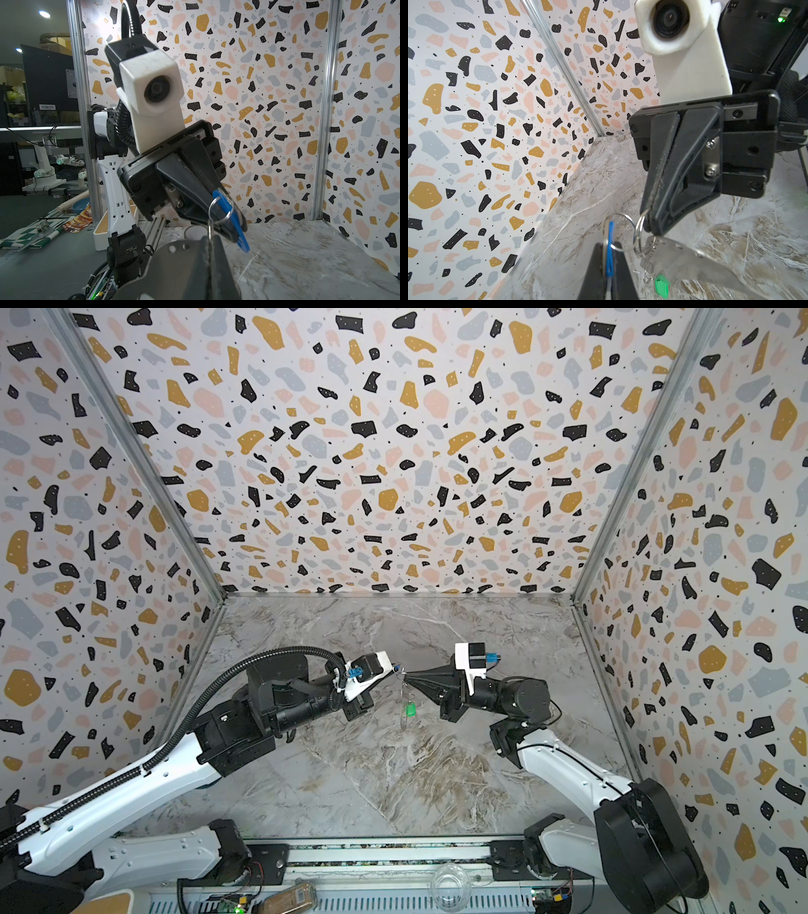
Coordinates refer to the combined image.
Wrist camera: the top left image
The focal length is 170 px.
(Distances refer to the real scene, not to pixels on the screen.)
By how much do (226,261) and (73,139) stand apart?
99.7 cm

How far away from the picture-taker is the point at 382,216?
19.92 inches

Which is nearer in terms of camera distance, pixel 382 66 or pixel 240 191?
pixel 382 66

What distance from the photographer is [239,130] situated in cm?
75.7

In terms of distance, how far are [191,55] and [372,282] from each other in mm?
932

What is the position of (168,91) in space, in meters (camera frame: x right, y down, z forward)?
(-0.022, -0.038, 0.119)

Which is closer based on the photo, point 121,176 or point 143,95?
point 143,95

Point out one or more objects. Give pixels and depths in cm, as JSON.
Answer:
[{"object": "blue tag", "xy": [242, 241], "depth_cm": 11.0}]

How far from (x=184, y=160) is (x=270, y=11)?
843 millimetres

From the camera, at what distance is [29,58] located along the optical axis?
0.70 metres

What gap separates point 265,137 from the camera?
757 millimetres

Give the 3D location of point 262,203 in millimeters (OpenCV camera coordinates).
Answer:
(304, 242, 794)

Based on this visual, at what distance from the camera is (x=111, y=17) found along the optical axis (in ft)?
2.27

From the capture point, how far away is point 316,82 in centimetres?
71.5

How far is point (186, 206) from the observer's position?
16.3cm

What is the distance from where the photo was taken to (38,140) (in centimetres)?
80.9

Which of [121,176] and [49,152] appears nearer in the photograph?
[121,176]

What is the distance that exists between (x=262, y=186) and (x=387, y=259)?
44.0 cm
